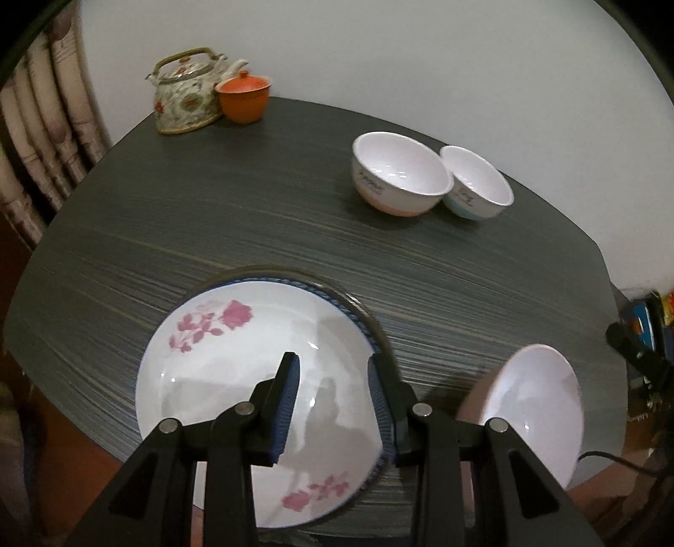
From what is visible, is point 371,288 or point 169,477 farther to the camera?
point 371,288

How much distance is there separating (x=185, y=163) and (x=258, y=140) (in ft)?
0.316

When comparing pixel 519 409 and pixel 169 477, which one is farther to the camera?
pixel 519 409

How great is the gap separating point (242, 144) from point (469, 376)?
0.354 meters

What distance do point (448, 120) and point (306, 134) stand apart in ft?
0.864

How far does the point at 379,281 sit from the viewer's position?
21.8 cm

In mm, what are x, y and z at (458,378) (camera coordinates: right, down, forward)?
(107, 76, 193)

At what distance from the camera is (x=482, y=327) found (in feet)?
0.717

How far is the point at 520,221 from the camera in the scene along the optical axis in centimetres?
31.8

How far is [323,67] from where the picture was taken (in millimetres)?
323

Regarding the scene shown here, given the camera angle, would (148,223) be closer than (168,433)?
No

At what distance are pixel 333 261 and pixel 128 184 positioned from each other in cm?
26.9

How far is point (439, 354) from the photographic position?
199 millimetres

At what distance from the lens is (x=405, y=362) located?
192 mm

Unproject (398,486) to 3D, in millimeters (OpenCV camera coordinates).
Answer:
(50, 150, 150)

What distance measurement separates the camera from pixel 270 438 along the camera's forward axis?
2.57 inches

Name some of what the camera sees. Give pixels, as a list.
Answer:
- blue-rimmed plate (346, 308)

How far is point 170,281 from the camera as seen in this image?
0.617 feet
